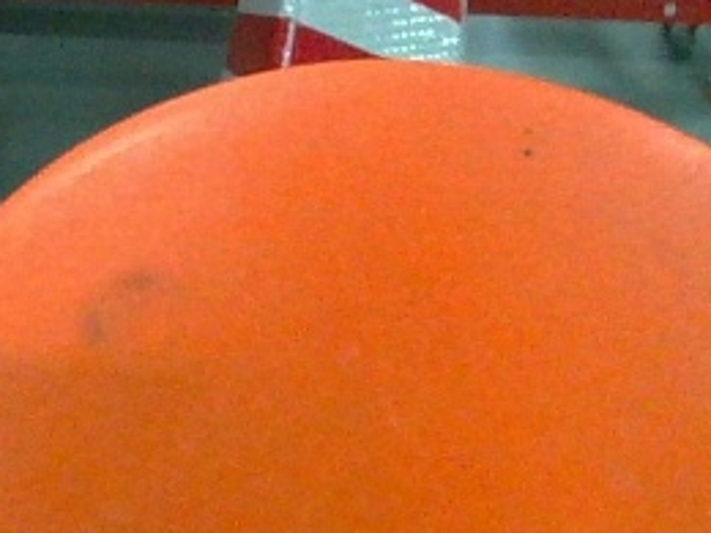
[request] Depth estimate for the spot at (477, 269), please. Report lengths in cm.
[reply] 8.7
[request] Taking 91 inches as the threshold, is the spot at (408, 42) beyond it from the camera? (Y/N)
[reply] N.
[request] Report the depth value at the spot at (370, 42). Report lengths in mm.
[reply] 943
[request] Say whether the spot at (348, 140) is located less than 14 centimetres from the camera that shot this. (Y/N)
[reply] Y.
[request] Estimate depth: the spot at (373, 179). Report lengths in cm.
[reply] 9.2
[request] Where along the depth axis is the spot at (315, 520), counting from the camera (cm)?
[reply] 7.3
